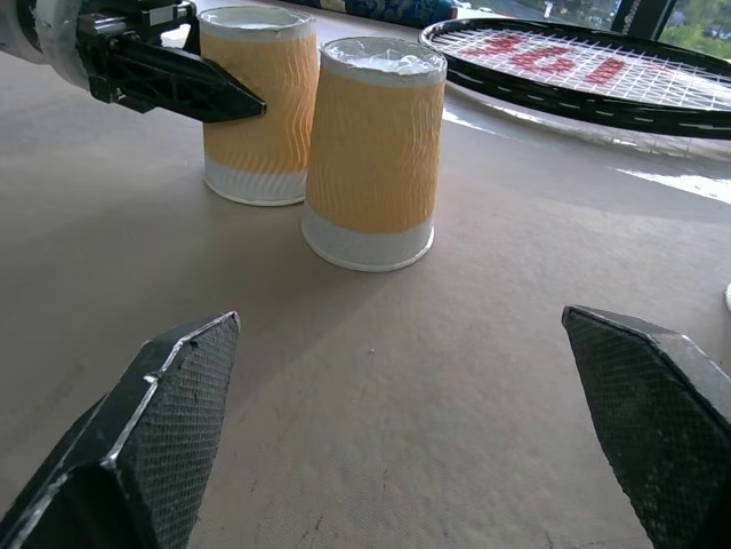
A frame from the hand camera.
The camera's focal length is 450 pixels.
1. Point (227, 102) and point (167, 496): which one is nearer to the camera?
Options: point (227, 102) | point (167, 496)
point (167, 496)
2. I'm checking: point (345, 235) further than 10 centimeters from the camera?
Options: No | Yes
Yes
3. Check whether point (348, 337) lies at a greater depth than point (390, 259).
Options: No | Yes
No
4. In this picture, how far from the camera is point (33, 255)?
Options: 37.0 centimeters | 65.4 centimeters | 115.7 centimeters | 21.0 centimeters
21.0 centimeters
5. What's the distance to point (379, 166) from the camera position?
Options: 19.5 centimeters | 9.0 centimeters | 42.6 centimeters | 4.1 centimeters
19.5 centimeters
